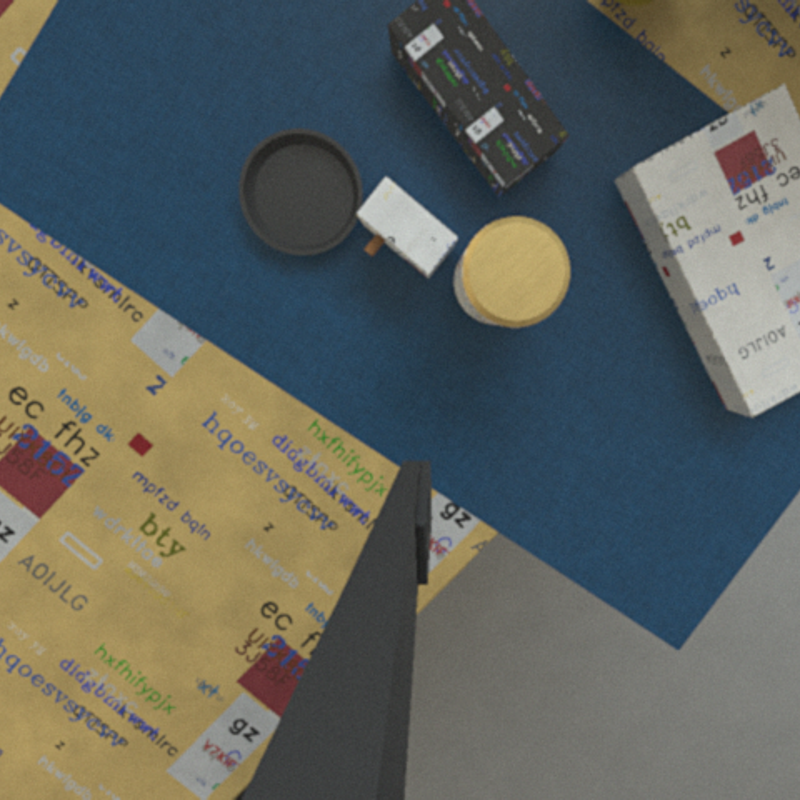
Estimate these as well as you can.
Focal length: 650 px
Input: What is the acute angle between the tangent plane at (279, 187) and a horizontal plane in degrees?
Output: about 0 deg
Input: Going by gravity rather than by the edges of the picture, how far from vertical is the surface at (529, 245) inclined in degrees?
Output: about 90 deg
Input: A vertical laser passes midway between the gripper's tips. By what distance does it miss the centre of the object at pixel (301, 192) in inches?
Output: about 7 inches
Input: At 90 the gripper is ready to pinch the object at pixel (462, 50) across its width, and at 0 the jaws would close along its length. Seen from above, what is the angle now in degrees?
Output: about 52 deg
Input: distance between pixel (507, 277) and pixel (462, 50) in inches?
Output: about 7 inches
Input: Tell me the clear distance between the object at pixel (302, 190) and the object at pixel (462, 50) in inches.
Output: about 3 inches
